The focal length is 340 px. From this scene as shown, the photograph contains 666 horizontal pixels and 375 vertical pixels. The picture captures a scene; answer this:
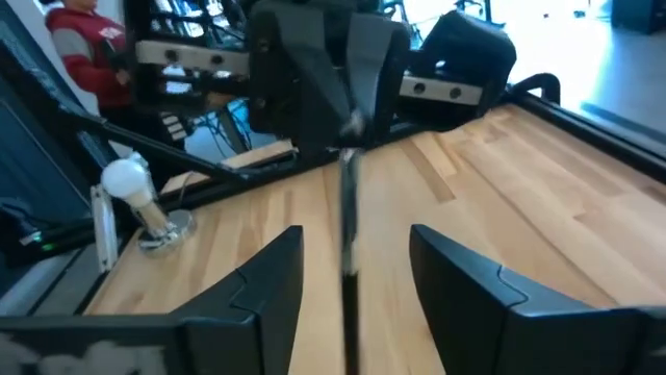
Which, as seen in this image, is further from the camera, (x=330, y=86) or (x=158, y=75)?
(x=158, y=75)

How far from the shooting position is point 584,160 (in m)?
0.406

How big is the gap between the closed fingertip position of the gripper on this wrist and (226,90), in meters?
0.113

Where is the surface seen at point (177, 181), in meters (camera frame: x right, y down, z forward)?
(-0.326, -0.008, 0.717)

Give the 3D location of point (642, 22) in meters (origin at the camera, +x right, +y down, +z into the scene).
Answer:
(2.404, -1.256, 2.593)

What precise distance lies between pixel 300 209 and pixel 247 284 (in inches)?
17.65

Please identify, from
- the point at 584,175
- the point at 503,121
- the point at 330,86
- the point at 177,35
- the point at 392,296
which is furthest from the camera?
the point at 503,121

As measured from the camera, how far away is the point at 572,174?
394 mm

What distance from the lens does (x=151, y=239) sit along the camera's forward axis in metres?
0.546

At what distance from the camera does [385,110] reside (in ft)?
0.559

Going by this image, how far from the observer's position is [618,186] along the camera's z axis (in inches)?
14.02

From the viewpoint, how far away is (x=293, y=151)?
0.646 meters

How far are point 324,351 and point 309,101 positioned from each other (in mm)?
256

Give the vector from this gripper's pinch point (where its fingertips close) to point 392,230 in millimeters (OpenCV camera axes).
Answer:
(65, 36, 304)

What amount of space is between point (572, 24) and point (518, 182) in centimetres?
386.7

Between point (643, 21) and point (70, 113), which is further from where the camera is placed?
point (643, 21)

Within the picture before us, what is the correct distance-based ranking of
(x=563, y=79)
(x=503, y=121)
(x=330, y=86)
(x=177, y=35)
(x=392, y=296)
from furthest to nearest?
(x=563, y=79) > (x=503, y=121) > (x=392, y=296) > (x=177, y=35) > (x=330, y=86)

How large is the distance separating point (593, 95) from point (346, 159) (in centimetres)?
262.6

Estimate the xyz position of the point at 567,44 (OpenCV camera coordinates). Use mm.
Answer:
(2046, -1220, 2894)

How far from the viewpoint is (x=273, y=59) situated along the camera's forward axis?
6.01 inches

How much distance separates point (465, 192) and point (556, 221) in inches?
4.20

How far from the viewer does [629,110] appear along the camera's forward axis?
1.847 metres

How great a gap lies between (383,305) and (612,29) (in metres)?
3.708

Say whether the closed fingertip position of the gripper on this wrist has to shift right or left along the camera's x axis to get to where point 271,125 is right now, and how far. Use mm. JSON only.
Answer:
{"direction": "left", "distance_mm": 40}

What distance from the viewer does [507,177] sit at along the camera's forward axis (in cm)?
42.5

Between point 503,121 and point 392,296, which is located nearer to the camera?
point 392,296

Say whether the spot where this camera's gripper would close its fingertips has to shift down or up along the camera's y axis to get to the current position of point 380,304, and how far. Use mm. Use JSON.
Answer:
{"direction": "down", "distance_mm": 99}
